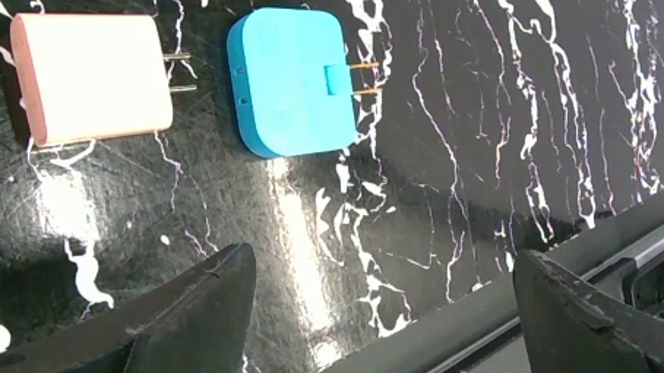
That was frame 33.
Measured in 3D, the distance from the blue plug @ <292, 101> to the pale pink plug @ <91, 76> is 3.2 inches.
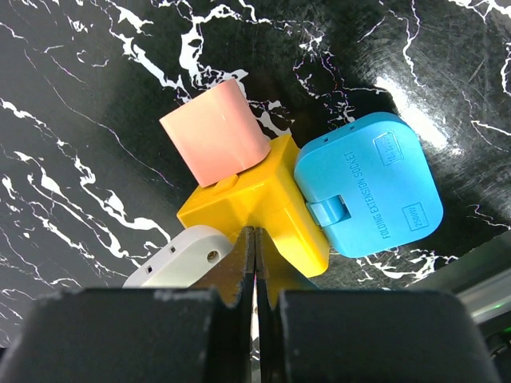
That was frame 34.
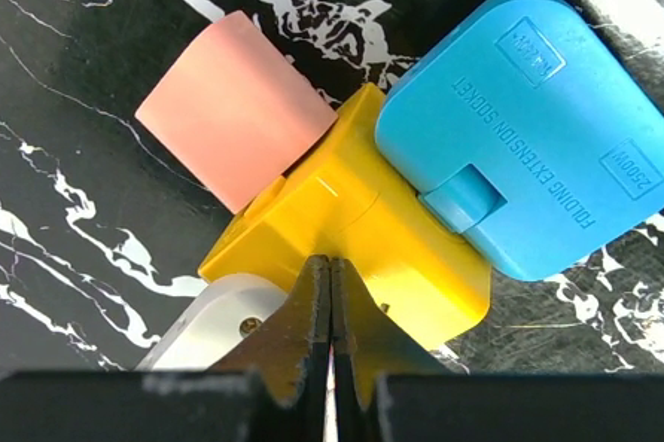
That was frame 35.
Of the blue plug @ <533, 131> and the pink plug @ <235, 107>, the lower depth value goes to the blue plug.
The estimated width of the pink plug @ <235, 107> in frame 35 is 1.6 inches.
